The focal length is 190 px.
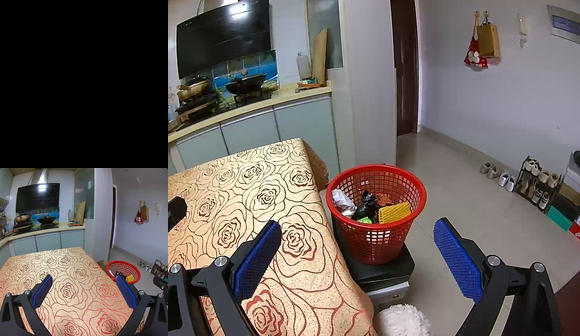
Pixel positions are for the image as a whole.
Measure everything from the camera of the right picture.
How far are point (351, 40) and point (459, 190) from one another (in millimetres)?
1320

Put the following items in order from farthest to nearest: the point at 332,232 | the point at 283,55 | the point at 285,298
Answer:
the point at 283,55 > the point at 332,232 > the point at 285,298

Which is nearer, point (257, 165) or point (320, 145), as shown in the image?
point (257, 165)

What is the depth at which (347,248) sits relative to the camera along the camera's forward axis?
459mm

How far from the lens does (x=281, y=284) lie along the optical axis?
0.197 meters

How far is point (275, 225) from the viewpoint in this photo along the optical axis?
0.094 m

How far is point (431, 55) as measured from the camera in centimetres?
190.6

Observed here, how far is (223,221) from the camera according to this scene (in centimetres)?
28.4

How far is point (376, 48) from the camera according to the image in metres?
0.902

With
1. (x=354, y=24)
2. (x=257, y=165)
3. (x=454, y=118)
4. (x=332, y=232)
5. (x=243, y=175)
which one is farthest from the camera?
(x=454, y=118)

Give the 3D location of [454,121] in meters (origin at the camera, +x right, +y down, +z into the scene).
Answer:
(0.942, -0.538, 2.019)

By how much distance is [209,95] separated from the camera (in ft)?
2.859

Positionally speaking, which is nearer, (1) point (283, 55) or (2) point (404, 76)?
(1) point (283, 55)

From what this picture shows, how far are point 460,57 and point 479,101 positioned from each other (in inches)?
20.26

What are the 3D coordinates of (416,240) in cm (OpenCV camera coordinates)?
(25.7, 43.0, 105.1)

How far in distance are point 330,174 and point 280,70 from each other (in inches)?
39.93

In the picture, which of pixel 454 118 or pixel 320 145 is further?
pixel 454 118

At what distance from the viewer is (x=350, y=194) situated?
1.544 feet

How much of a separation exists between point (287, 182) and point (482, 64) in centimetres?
188.8

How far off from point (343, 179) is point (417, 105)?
86.98 inches

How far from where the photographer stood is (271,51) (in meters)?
1.210

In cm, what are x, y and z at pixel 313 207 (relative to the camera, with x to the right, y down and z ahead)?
(-11.1, 7.4, 33.4)

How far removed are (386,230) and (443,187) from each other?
1.300 meters
